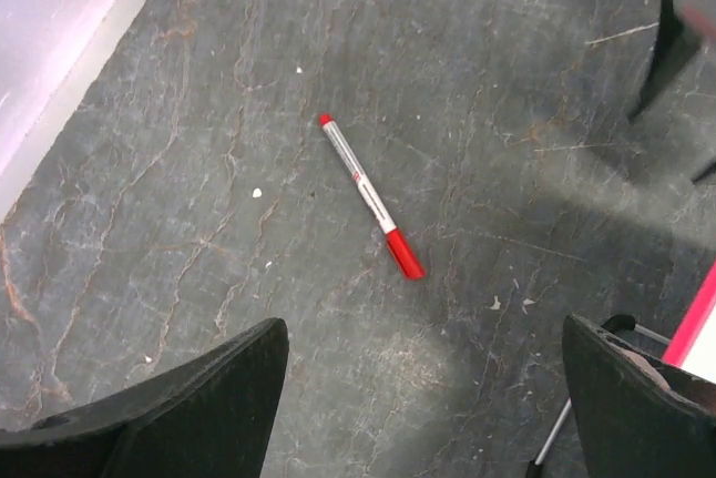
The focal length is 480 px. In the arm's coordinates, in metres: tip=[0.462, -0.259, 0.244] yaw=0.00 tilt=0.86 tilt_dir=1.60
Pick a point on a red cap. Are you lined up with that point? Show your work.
Red cap: at (406, 260)
Spot straight below the gripper: (432, 286)
Gap right in the image ≈ -0.020 m
Gap up in the image ≈ 0.020 m
Image right, in the arm's axes = (cos(yaw), sin(yaw)) = (cos(0.00), sin(0.00)) = (1.000, 0.000)
Image up, in the arm's axes = (-sin(yaw), cos(yaw)) = (0.000, 1.000)
Move = gap right × image right + gap up × image up = -0.020 × (1.000, 0.000) + 0.020 × (0.000, 1.000) = (-0.020, 0.020) m
New position = tip + move = (0.462, -0.259) + (-0.020, 0.020) = (0.442, -0.239) m
Length of the move = √((-0.020)² + 0.020²) = 0.028 m
Lined up (within 0.02 m)? 0.028 ≥ 0.02, so no
